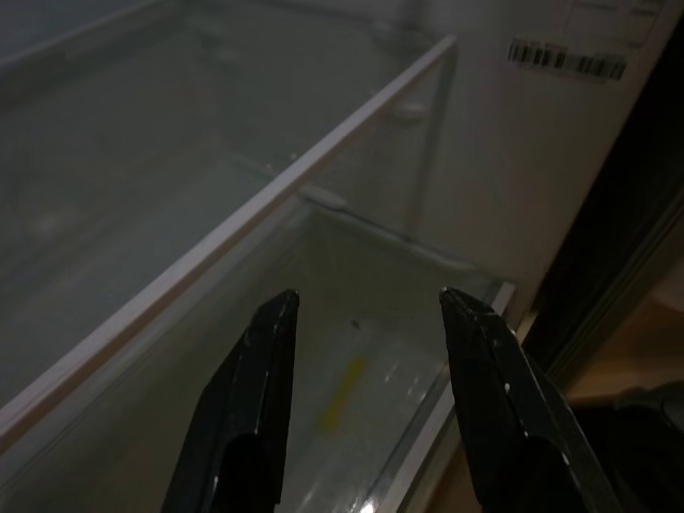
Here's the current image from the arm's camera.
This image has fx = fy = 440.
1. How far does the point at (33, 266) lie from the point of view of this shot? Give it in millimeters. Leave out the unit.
418
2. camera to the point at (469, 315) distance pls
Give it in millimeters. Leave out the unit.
91
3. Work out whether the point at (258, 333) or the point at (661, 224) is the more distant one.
point at (661, 224)
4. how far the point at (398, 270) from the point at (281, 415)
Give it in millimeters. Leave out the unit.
446
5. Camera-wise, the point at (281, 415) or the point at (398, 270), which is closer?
point at (281, 415)
